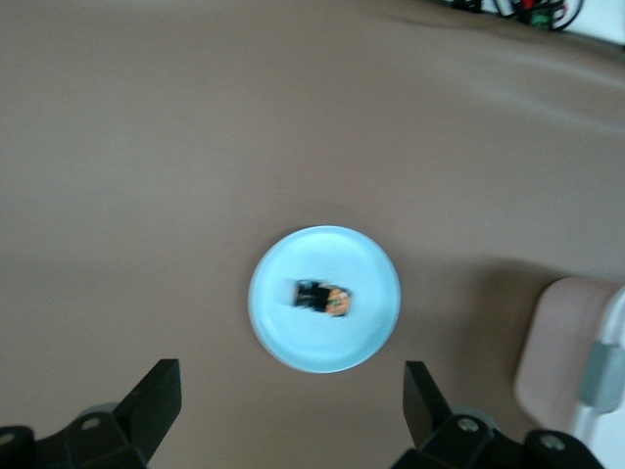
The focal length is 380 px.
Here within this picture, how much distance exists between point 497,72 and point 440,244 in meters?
0.241

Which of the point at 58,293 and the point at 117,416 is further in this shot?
the point at 58,293

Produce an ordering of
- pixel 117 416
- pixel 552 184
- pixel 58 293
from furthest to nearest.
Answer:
pixel 552 184
pixel 58 293
pixel 117 416

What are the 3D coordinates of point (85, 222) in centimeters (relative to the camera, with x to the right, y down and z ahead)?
(-27.8, -1.4, 46.4)

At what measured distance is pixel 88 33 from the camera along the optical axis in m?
0.456

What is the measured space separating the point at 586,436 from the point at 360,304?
26.6cm

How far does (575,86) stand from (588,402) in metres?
0.405

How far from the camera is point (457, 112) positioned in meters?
0.499

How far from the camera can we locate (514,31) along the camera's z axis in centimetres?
50.1

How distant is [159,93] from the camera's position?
465mm

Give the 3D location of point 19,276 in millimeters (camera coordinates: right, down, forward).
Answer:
(-357, 51, 460)

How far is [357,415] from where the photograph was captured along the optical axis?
0.503 m

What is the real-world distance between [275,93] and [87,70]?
0.743 ft

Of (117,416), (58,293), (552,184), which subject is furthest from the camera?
(552,184)

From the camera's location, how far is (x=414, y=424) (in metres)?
0.133

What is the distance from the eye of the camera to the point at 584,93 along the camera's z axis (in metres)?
0.514

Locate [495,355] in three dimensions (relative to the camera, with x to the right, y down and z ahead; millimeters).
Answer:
(252, 168, 517)

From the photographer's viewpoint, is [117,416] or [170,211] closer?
[117,416]

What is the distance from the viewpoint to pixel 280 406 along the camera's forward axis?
0.494 meters

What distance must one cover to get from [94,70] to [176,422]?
1.475 feet

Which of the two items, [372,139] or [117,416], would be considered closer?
[117,416]

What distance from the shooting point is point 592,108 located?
20.31 inches

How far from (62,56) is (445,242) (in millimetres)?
528
